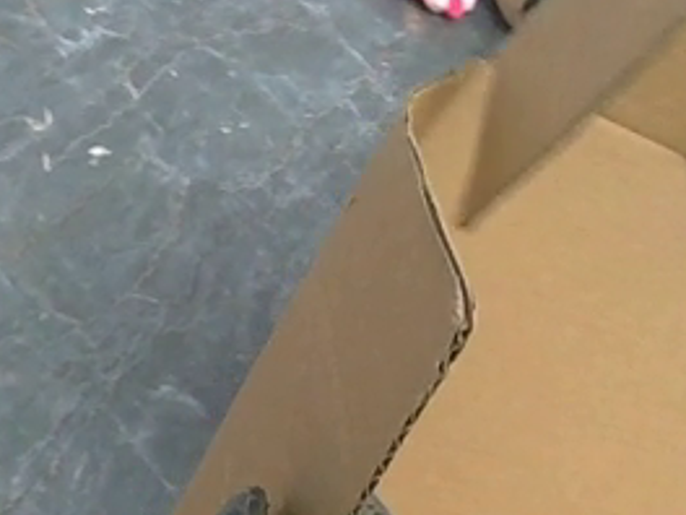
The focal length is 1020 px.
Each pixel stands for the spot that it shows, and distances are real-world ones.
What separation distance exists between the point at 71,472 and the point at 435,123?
0.587 ft

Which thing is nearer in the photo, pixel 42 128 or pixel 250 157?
pixel 42 128

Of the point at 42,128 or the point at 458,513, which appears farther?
the point at 42,128

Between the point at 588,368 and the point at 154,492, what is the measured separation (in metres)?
0.15

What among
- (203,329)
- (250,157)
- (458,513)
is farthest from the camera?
(250,157)

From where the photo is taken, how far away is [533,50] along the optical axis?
0.21 metres

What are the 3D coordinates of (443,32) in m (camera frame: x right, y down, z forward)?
(0.054, -0.121, 0.577)

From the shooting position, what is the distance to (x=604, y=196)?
0.24m

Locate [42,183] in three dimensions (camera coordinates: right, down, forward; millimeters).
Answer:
(-111, -27, 380)

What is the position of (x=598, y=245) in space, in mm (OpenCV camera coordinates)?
(61, -2, 249)

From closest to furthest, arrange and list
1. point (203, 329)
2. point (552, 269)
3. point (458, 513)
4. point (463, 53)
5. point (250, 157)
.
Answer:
point (552, 269) → point (458, 513) → point (203, 329) → point (250, 157) → point (463, 53)

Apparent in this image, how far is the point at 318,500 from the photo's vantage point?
0.455 ft

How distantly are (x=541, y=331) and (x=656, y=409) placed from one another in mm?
52

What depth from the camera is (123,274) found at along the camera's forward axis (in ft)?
1.23

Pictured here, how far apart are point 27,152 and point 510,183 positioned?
23.3cm

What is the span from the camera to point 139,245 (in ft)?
1.27

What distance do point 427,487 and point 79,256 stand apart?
163mm

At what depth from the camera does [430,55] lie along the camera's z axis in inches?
22.04

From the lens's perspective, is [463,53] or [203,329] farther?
[463,53]

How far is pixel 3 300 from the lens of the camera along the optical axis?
0.34 m

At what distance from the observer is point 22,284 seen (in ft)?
1.15

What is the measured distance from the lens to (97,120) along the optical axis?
1.345ft

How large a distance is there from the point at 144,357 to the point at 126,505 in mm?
58
